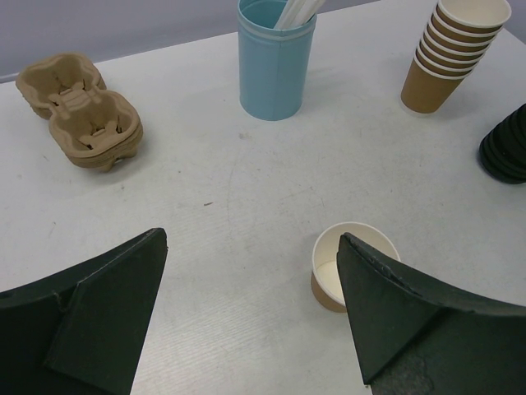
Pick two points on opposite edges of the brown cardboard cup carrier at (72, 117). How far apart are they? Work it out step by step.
Physical size ≈ 9.4 cm
Endpoints: (51, 133), (108, 91)
Size in pixels = sqrt((108 - 51)^2 + (133 - 91)^2) = 71 px
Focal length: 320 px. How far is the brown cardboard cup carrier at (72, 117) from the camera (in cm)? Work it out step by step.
Distance = focal length * physical size / size in pixels = 320 * 9.4 / 71 = 42.4 cm
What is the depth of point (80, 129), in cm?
43.6
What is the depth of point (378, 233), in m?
0.313
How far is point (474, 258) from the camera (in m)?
0.414
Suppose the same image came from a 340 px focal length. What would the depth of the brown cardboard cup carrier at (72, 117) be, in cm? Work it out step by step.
Distance = focal length * physical size / size in pixels = 340 * 9.4 / 71 = 45.0 cm
